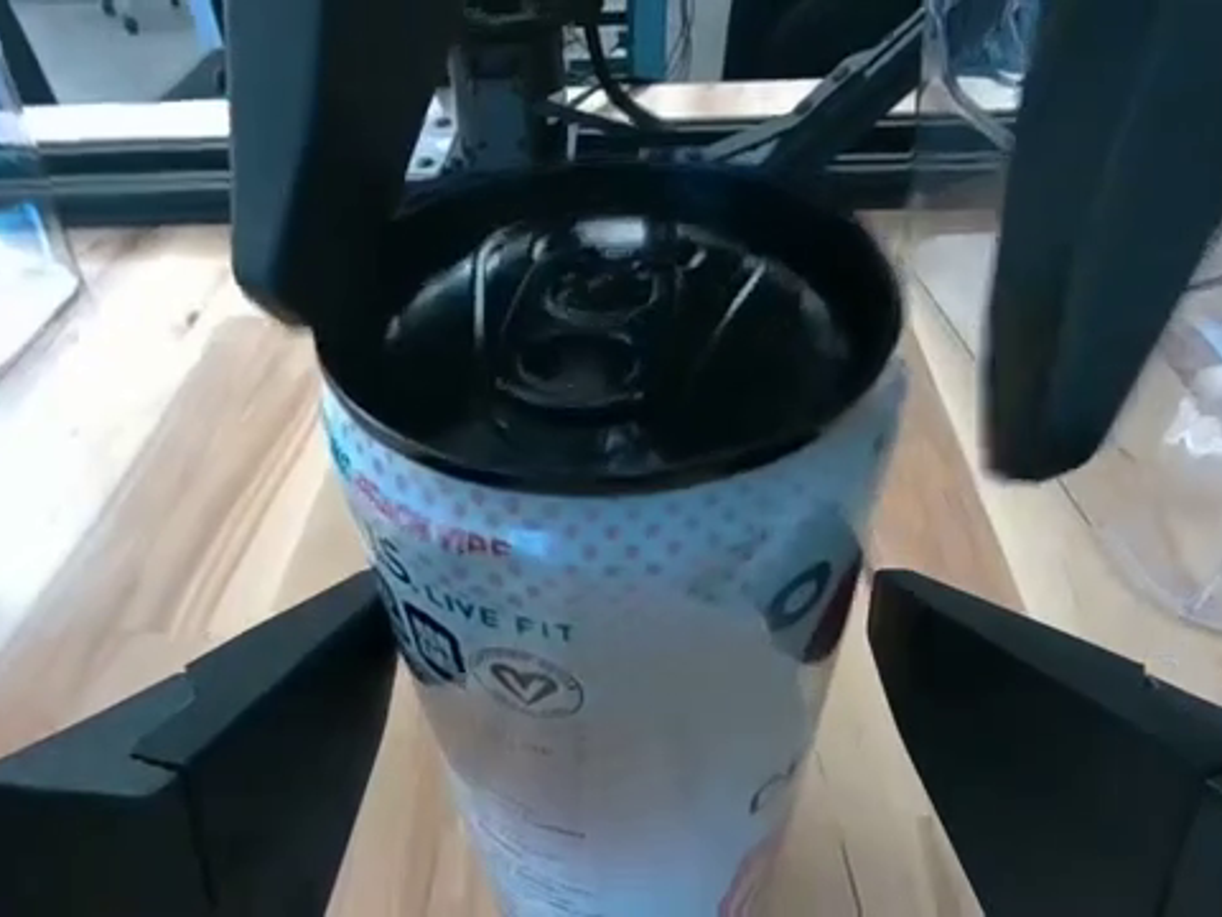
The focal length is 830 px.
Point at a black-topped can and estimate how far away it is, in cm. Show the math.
Position in the image: (614, 373)
Edges: (370, 544), (856, 537)
Size in the image = √((856 − 370)² + (544 − 537)²) = 486 px
Real size ≈ 4.7 cm
Distance = focal length × real size ÷ size in the image = 830 × 4.7 ÷ 486 = 8.0 cm
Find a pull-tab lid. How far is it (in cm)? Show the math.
Position in the image: (637, 327)
Edges: (324, 340), (898, 315)
Size in the image = √((898 − 324)² + (340 − 315)²) = 575 px
Real size ≈ 5.4 cm
Distance = focal length × real size ÷ size in the image = 830 × 5.4 ÷ 575 = 7.8 cm
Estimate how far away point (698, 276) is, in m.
0.090
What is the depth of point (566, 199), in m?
0.095
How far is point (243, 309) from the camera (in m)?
0.377
